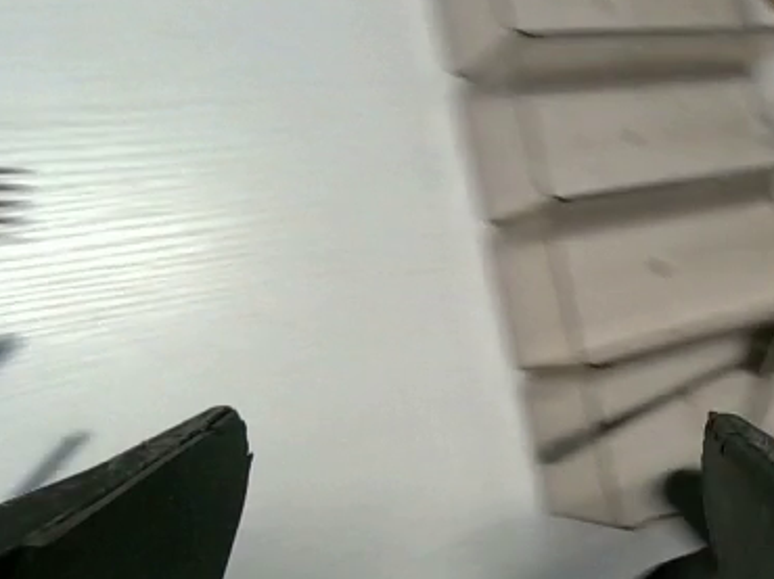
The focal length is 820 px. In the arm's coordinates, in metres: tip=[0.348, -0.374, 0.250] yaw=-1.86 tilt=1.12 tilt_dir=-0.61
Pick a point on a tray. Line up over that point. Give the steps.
Tray: pixel (622, 141)
Going straight down, the gripper lands at: (191, 443)
Offset right in the picture ~ 0.227 m
Offset up in the picture ~ 0.175 m
Picture right, in the arm's axes = (cos(yaw), sin(yaw)) = (cos(-1.86), sin(-1.86)) = (-0.285, -0.958)
Picture up, in the arm's axes = (-sin(yaw), cos(yaw)) = (0.958, -0.285)
Move = offset right * picture right + offset up * picture up = 0.227 * (-0.285, -0.958) + 0.175 * (0.958, -0.285) = (0.103, -0.267) m
Goal = tip + move = (0.348, -0.374) + (0.103, -0.267) = (0.451, -0.641) m
Distance to move = sqrt(0.103**2 + (-0.267)**2) = 0.286 m
Lined up to begin with (within 0.02 m)? 0.286 >= 0.02, so no
